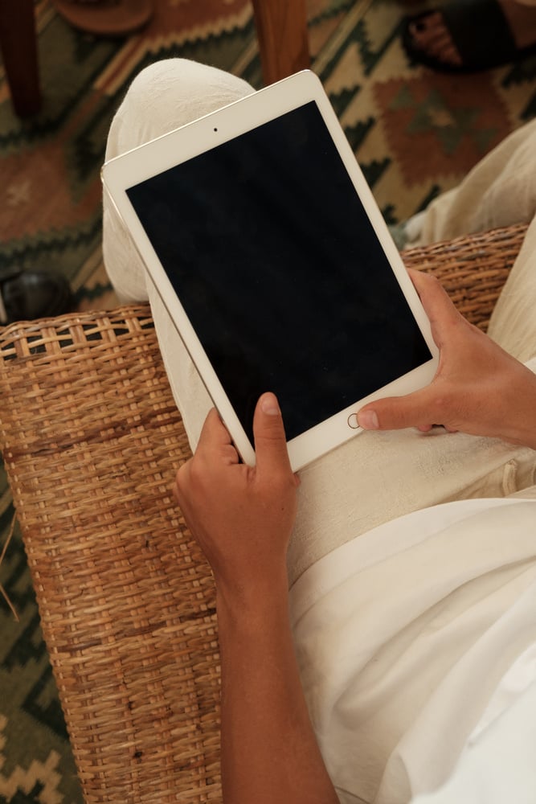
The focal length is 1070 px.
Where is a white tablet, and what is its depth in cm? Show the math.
Location: (276, 264)
Edges: (202, 119), (357, 431)
Span in the image = √((357 - 202)² + (431 - 119)²) = 348 px
True span ≈ 24.0 cm
Distance = focal length × true span / span in the image = 1070 × 24.0 / 348 = 73.8 cm
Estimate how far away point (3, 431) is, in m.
0.81
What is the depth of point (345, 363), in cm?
75.6
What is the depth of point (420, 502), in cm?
74.4
